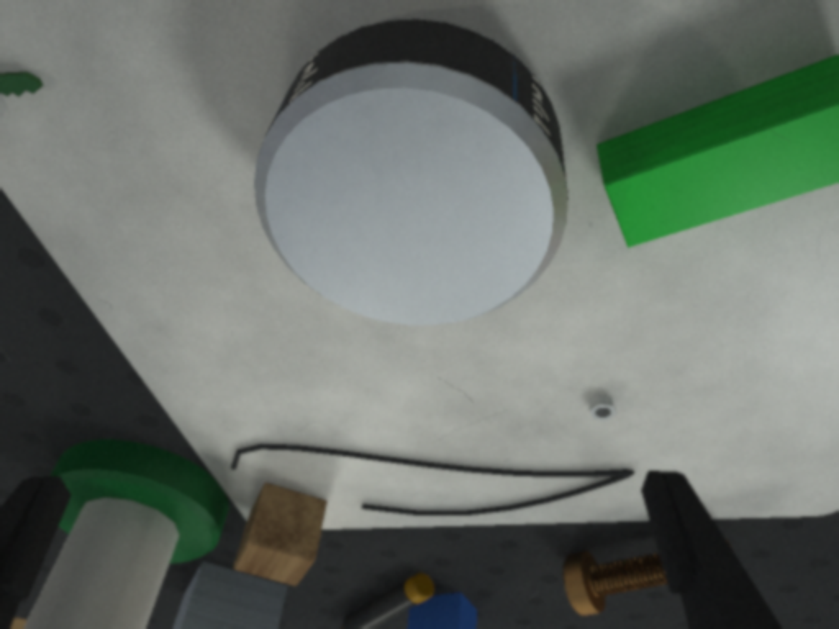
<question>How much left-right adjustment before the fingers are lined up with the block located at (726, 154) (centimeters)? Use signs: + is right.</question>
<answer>+9.0</answer>
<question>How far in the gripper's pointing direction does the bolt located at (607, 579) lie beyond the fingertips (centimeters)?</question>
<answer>10.5</answer>
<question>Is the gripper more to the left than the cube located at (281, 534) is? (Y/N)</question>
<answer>N</answer>
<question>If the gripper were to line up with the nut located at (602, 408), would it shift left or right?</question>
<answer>right</answer>
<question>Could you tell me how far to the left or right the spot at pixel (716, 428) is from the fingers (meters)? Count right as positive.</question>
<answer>+0.135</answer>
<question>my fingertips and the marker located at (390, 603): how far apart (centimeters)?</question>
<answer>33.1</answer>
